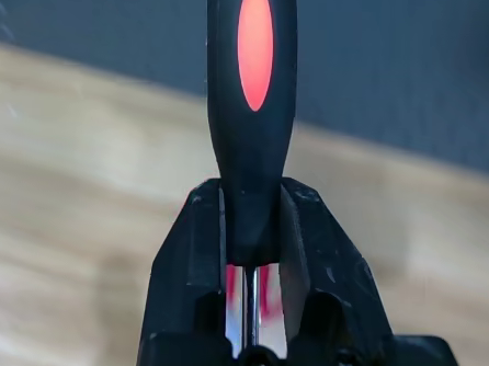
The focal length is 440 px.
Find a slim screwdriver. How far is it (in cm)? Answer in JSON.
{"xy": [250, 71], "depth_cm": 11.0}
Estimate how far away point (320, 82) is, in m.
0.312
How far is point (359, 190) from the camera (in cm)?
34.1
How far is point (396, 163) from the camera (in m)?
0.356
